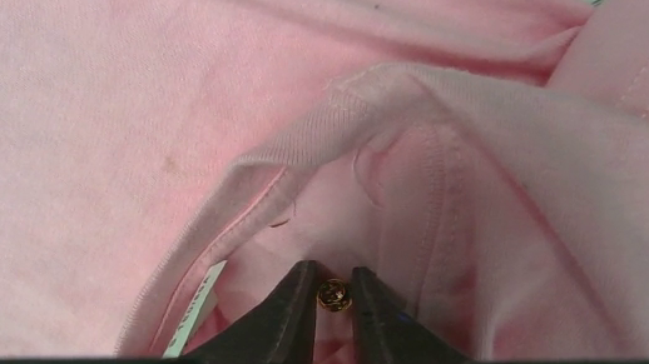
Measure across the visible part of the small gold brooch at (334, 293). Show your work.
Physical span ≈ 1.1 cm
Edges: (334, 279), (334, 312)
Apparent span = 312 - 279 = 33 px
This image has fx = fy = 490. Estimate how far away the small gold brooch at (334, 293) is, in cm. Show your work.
Distance from the camera = focal length * physical span / apparent span = 490 * 1.1 / 33 = 16.3 cm
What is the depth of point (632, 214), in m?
0.101
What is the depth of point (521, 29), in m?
0.118
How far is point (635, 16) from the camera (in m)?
0.106
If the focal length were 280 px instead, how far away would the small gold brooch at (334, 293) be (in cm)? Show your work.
Distance from the camera = focal length * physical span / apparent span = 280 * 1.1 / 33 = 9.3 cm
